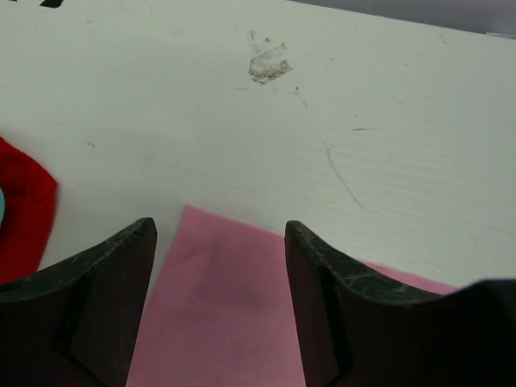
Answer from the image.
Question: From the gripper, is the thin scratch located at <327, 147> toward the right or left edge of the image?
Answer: Right

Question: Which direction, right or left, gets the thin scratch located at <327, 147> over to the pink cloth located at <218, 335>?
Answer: Left

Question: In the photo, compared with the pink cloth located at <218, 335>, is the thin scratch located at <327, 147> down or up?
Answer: Up

